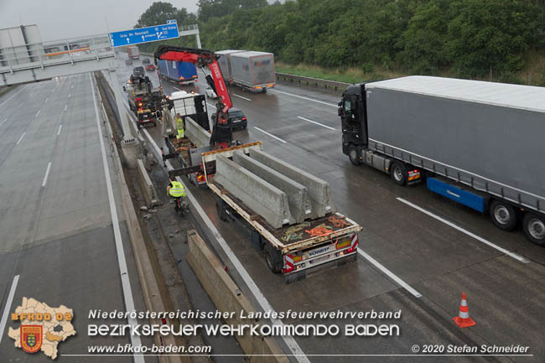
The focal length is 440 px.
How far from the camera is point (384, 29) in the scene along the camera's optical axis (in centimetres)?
4112

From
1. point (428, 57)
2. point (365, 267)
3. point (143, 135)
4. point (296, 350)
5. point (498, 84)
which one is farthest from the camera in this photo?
point (428, 57)

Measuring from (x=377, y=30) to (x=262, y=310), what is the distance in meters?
37.2

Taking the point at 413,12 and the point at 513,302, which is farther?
the point at 413,12

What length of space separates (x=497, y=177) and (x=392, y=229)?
3.24 meters

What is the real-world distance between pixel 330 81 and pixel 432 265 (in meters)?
28.7

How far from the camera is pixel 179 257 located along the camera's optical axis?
12812 millimetres

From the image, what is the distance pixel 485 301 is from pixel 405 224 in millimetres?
4187

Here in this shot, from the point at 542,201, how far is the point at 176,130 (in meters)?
16.7

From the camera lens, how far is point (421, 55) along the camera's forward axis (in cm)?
3597

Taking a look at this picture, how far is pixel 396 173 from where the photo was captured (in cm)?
1645

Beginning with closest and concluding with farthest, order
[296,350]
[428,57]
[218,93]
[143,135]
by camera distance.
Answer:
[296,350] → [218,93] → [143,135] → [428,57]

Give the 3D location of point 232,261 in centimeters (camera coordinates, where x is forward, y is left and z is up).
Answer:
(1218, 111, -224)

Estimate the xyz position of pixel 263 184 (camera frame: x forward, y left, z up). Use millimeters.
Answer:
(11734, 236, -67)

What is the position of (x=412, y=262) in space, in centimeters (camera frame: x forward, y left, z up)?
(1140, -366, -212)

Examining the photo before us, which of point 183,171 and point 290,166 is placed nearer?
point 290,166

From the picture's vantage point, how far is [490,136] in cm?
1208

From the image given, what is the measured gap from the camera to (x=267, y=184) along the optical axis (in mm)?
11711

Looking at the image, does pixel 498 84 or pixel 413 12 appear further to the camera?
pixel 413 12

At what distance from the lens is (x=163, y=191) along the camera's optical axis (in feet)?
60.3

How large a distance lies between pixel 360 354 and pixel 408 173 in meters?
8.71

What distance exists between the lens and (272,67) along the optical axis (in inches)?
1585

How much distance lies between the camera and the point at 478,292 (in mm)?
9930
